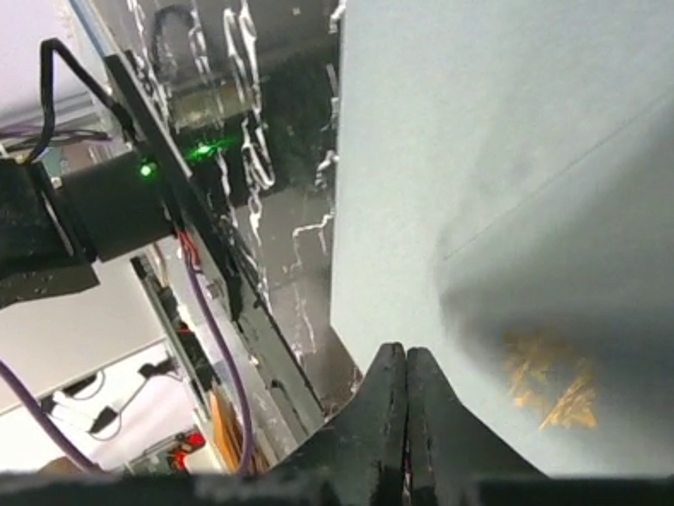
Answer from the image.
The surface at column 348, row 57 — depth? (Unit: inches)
Roughly 6.2 inches.

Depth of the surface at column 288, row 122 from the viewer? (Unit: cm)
Roughly 21.8 centimetres.

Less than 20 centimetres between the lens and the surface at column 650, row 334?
Yes.

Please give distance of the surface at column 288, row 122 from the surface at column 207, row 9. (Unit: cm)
Roughly 6.2 centimetres.

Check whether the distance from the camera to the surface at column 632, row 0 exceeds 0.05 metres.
Yes.

